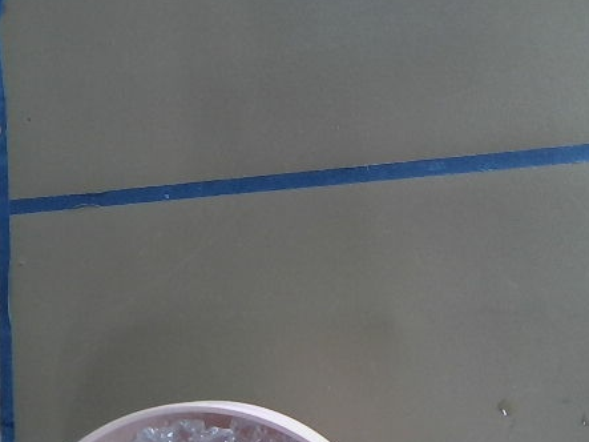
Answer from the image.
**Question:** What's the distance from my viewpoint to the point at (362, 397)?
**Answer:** 14.6 in

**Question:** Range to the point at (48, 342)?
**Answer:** 15.9 in

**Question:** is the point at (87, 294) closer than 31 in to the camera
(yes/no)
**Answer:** yes

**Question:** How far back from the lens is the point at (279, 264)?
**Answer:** 15.0 in

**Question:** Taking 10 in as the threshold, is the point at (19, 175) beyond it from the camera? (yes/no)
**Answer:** yes

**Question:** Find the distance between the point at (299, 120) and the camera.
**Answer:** 15.1 in

